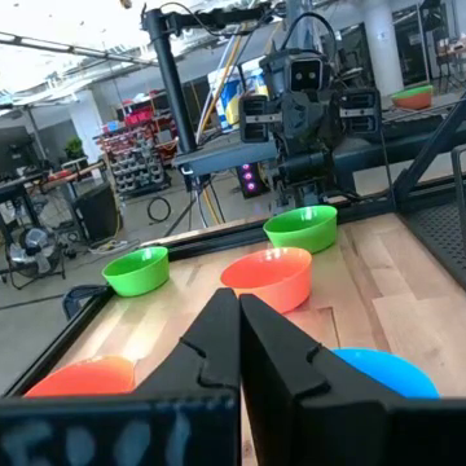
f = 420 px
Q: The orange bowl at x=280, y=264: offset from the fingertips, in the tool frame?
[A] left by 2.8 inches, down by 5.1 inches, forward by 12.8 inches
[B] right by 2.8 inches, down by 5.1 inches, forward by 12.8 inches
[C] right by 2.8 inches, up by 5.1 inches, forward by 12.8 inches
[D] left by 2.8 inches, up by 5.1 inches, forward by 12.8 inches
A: B
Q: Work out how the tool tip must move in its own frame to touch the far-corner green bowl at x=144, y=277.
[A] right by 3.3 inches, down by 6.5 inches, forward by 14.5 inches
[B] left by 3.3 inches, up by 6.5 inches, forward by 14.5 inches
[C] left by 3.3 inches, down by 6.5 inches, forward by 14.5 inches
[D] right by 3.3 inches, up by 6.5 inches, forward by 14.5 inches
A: C
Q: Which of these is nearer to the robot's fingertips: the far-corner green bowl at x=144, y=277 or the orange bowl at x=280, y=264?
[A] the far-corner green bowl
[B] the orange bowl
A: B
